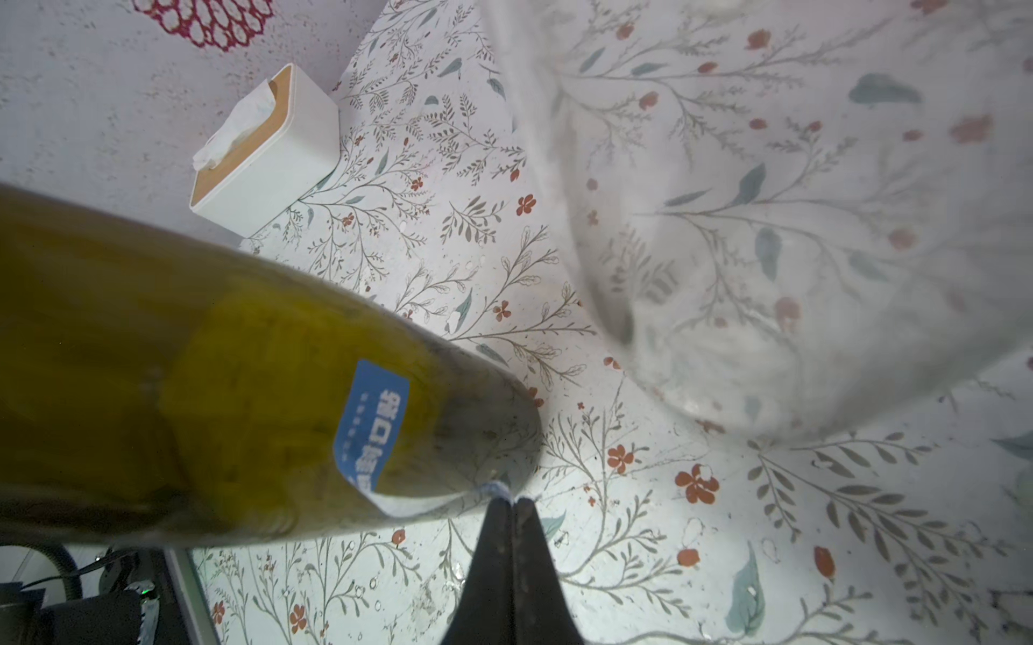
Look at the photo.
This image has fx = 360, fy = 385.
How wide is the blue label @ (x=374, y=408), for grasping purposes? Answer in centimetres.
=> 1.7 centimetres
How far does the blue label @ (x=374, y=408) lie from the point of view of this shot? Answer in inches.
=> 4.0 inches
